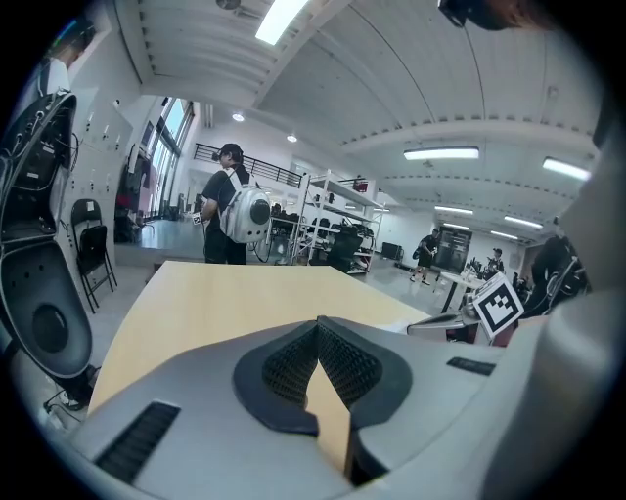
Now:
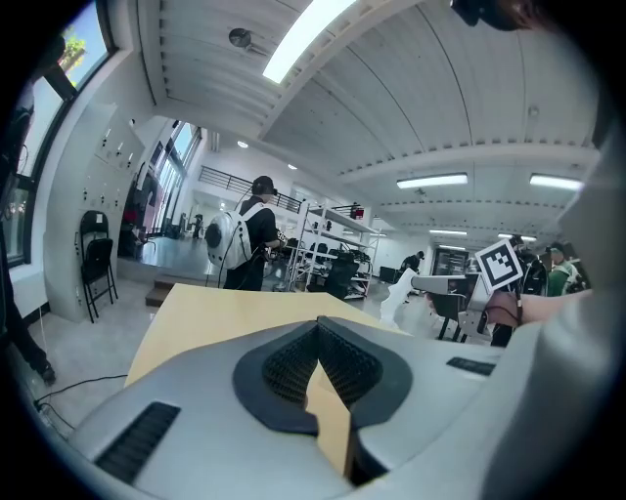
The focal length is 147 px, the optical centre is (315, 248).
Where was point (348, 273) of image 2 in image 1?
[351, 248]
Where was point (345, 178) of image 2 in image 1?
[348, 148]
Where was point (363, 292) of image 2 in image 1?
[365, 267]
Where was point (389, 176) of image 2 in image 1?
[396, 146]
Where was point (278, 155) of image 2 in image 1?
[276, 125]
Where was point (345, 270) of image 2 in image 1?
[348, 244]
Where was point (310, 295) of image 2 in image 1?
[312, 269]
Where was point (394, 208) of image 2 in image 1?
[399, 182]
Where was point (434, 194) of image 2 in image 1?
[442, 169]
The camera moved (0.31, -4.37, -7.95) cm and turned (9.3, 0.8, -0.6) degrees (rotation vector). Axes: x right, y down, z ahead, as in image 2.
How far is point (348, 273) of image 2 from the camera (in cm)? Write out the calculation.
In image 1: (351, 248)
Lens distortion: small
Without the rotation = (351, 248) rotated by (-9.3, -0.8, 0.6) degrees = (349, 272)
Shift in x = 349 - 348 = 1 px, too small to triangulate
Depth ≈ 230.9 cm
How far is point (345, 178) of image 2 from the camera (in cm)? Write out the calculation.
In image 1: (348, 148)
Lens distortion: too large to triangulate
Depth ≈ 297.1 cm
